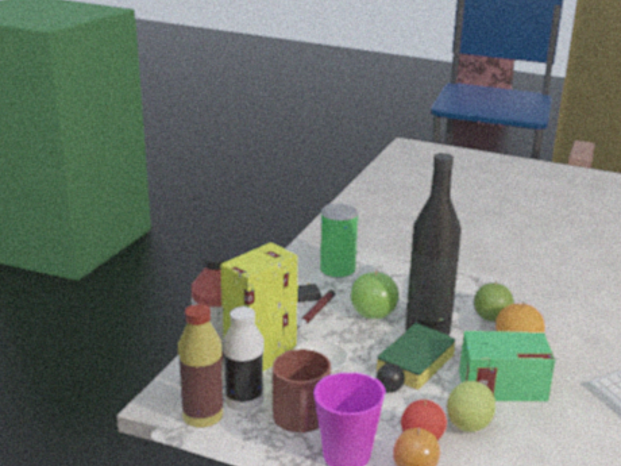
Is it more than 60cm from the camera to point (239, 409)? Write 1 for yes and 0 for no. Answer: 1
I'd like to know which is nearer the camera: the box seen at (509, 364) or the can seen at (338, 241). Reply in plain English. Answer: The box is nearer the lens.
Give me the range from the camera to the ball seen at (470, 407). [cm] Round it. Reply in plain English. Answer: Close to 104cm.
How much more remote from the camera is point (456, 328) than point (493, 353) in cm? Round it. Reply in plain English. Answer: 19cm farther.
